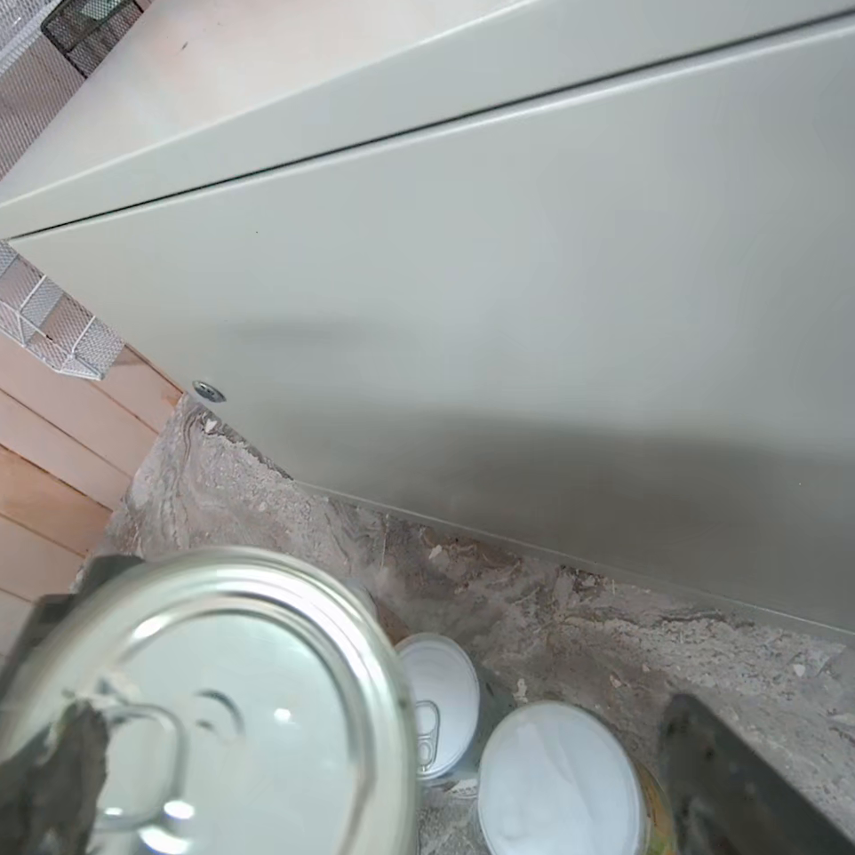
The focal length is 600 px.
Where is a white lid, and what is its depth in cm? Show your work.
Position in the image: (561, 792)
Edge pixels: (481, 826), (638, 787)
Apparent size = sqrt((638 - 481)^2 + (826 - 787)^2) = 162 px
True size: about 7.5 cm
Distance from the camera = focal length * true size / apparent size = 600 * 7.5 / 162 = 27.8 cm
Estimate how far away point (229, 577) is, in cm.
13.0
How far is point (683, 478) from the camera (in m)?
0.249
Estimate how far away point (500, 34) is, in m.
0.128
